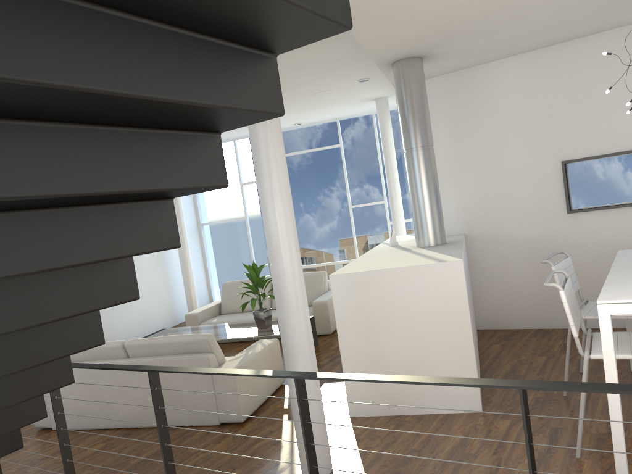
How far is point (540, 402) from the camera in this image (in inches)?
118

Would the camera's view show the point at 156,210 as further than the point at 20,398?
No

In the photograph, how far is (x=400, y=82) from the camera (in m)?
3.93

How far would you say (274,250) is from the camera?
8.06ft

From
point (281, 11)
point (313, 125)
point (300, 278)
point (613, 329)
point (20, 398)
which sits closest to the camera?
point (281, 11)

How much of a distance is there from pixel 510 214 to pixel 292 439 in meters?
2.64

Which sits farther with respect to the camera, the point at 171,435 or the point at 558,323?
the point at 558,323

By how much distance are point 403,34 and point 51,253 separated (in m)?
2.61

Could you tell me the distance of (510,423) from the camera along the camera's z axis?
9.18ft

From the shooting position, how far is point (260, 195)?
2.46 meters

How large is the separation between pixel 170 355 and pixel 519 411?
2.10m

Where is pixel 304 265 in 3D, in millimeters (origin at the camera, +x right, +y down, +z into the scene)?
(-164, 198, 7863)

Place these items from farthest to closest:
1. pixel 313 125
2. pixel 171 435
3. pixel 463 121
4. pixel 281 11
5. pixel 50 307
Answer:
pixel 313 125 > pixel 463 121 > pixel 171 435 > pixel 50 307 > pixel 281 11

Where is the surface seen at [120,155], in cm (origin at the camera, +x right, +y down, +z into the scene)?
(-48, -24, 135)

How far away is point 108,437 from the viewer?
3460mm

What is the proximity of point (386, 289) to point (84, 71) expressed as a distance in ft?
7.47

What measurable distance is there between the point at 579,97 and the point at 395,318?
2404 millimetres

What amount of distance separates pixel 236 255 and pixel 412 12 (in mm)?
5608

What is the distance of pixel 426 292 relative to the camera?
3003mm

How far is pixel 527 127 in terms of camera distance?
14.2 feet

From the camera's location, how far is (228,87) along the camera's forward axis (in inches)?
52.8

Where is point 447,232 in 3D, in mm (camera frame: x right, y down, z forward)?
(1152, -166, 4782)
